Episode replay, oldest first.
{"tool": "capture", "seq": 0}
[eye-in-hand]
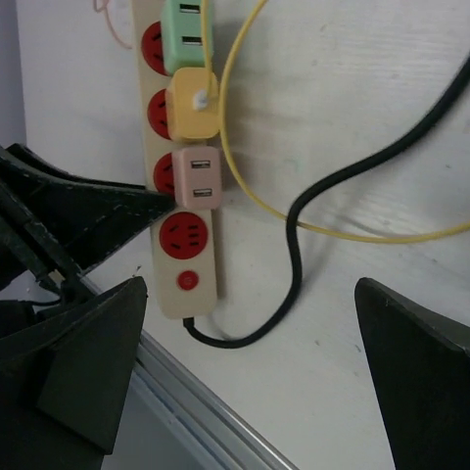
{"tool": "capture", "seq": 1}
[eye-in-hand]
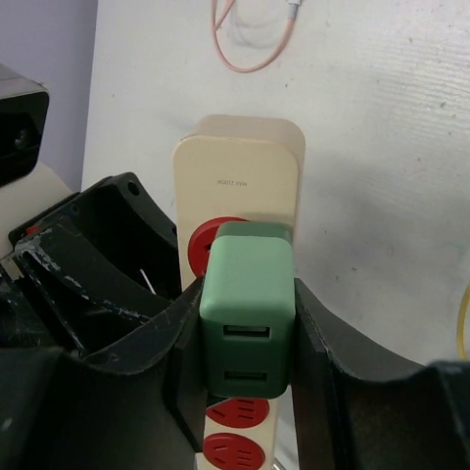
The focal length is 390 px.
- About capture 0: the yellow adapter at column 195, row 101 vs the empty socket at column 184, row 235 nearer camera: the yellow adapter
